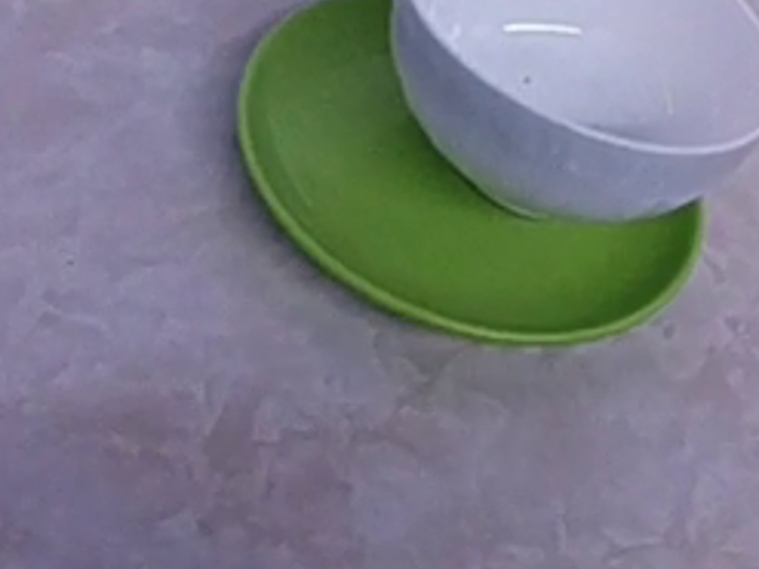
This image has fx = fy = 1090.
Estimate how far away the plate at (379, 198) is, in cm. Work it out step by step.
Physical span ~ 14.1 cm
Edge pixels: (249, 58), (637, 324)
Span in pixels = sqrt((637 - 249)**2 + (324 - 58)**2) = 470 px
Distance = focal length * physical span / span in pixels = 1090 * 14.1 / 470 = 32.7 cm
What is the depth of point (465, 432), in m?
0.288
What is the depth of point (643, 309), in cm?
30.9
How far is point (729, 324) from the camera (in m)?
0.345
